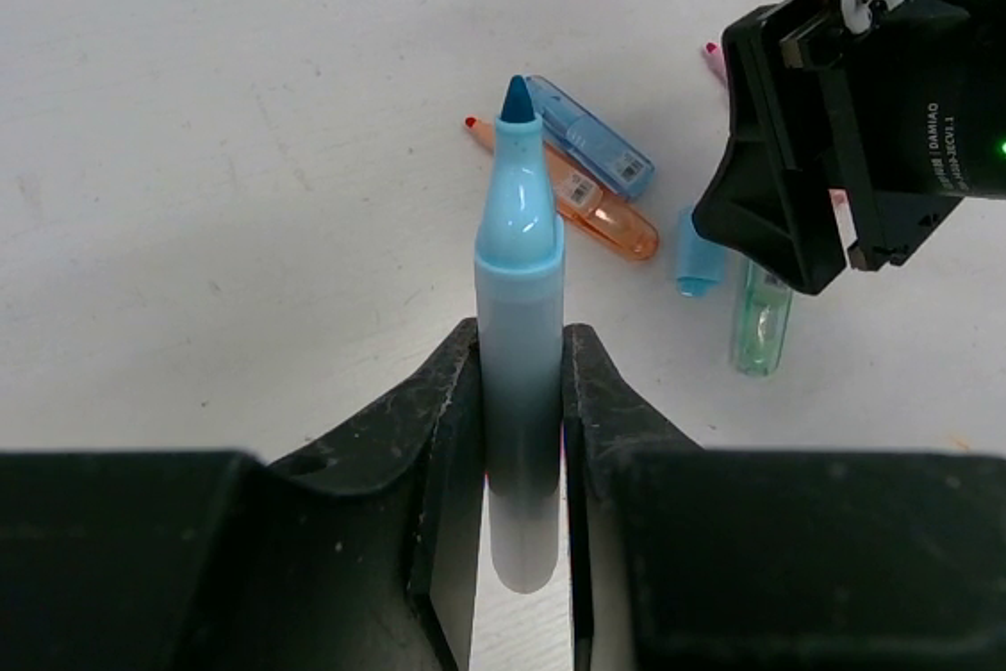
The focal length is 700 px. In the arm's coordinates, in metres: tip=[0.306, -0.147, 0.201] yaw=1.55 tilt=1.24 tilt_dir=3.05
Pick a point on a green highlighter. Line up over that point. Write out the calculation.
Green highlighter: pixel (764, 298)
Spot straight below the gripper: (528, 338)
Gap right in the picture ≈ 0.147 m
Gap up in the picture ≈ 0.068 m
Picture right, in the arm's axes = (cos(yaw), sin(yaw)) = (cos(1.55), sin(1.55)) = (0.021, 1.000)
Picture up, in the arm's axes = (-sin(yaw), cos(yaw)) = (-1.000, 0.021)
Move = gap right × picture right + gap up × picture up = 0.147 × (0.021, 1.000) + 0.068 × (-1.000, 0.021) = (-0.065, 0.148) m
New position = tip + move = (0.306, -0.147) + (-0.065, 0.148) = (0.241, 0.001) m
Distance to move = √((-0.065)² + 0.148²) = 0.162 m
Lined up before moving (within 0.02 m)? 0.162 ≥ 0.02, so no
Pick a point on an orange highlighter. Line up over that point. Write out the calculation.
Orange highlighter: pixel (585, 204)
Spot straight below the gripper: (528, 338)
Gap right in the picture ≈ 0.054 m
Gap up in the picture ≈ 0.110 m
Picture right, in the arm's axes = (cos(yaw), sin(yaw)) = (cos(1.55), sin(1.55)) = (0.021, 1.000)
Picture up, in the arm's axes = (-sin(yaw), cos(yaw)) = (-1.000, 0.021)
Move = gap right × picture right + gap up × picture up = 0.054 × (0.021, 1.000) + 0.110 × (-1.000, 0.021) = (-0.109, 0.056) m
New position = tip + move = (0.306, -0.147) + (-0.109, 0.056) = (0.197, -0.091) m
Distance to move = √((-0.109)² + 0.056²) = 0.123 m
Lined up before moving (within 0.02 m)? 0.123 ≥ 0.02, so no
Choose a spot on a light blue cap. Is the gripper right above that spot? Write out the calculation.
Light blue cap: pixel (700, 261)
Spot straight below the gripper: (528, 338)
Gap right in the picture ≈ 0.113 m
Gap up in the picture ≈ 0.084 m
Picture right, in the arm's axes = (cos(yaw), sin(yaw)) = (cos(1.55), sin(1.55)) = (0.021, 1.000)
Picture up, in the arm's axes = (-sin(yaw), cos(yaw)) = (-1.000, 0.021)
Move = gap right × picture right + gap up × picture up = 0.113 × (0.021, 1.000) + 0.084 × (-1.000, 0.021) = (-0.082, 0.115) m
New position = tip + move = (0.306, -0.147) + (-0.082, 0.115) = (0.224, -0.032) m
Distance to move = √((-0.082)² + 0.115²) = 0.141 m
Lined up (within 0.02 m)? 0.141 ≥ 0.02, so no
